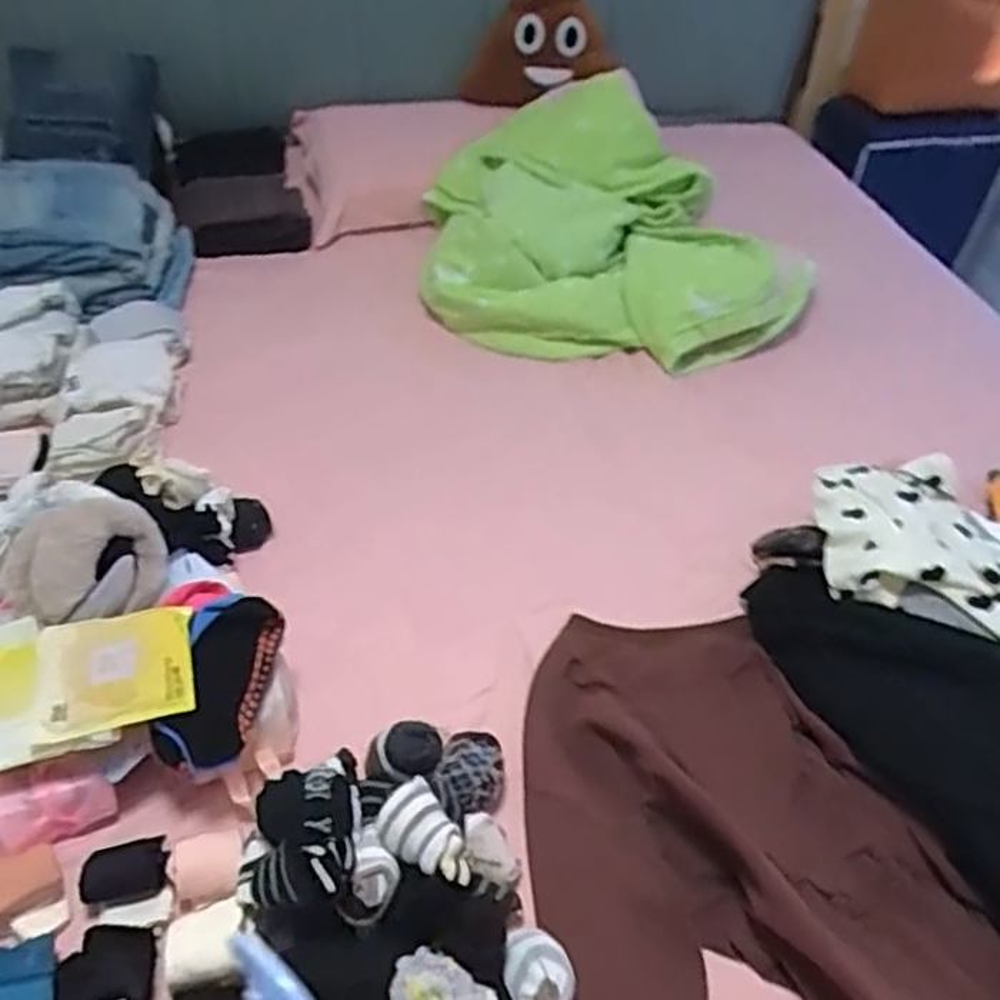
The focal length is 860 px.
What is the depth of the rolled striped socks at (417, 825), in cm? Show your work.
Edges: (396, 788), (466, 886)
True span: about 10.2 cm
Span in pixels = sqrt((466 - 396)^2 + (886 - 788)^2) = 120 px
Depth = focal length * true span / span in pixels = 860 * 10.2 / 120 = 73.1 cm
